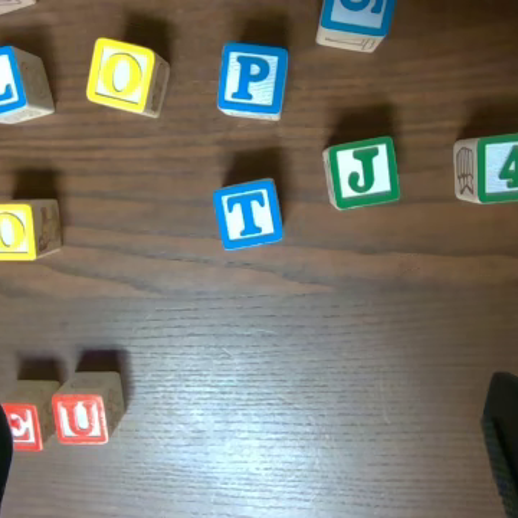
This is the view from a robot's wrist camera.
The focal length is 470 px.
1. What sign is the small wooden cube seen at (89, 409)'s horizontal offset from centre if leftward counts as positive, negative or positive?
Positive.
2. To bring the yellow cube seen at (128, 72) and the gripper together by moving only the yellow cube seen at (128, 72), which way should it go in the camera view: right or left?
Right.
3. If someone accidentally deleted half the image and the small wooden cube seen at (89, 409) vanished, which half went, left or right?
Left.
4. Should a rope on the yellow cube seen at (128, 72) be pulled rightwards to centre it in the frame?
Yes.
